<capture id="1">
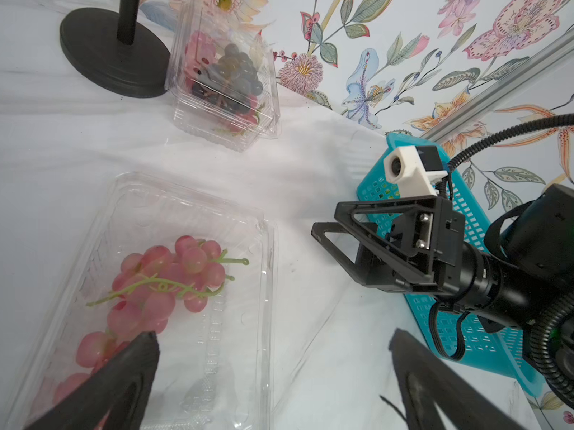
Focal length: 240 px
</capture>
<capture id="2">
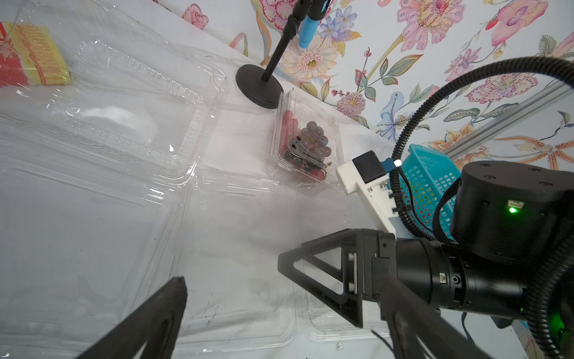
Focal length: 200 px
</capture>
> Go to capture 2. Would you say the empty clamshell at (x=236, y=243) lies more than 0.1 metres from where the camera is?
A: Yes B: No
A
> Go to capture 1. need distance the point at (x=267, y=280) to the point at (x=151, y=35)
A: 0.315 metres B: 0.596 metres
A
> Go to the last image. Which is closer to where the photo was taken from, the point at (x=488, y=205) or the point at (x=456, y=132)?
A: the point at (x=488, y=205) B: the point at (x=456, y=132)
A
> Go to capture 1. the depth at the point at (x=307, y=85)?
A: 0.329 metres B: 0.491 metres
B
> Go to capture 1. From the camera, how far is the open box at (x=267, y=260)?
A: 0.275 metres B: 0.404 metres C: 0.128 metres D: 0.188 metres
A
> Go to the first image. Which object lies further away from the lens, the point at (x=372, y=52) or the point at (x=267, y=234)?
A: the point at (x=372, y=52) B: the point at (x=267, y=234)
A
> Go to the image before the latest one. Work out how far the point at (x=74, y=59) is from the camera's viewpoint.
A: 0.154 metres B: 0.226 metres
B
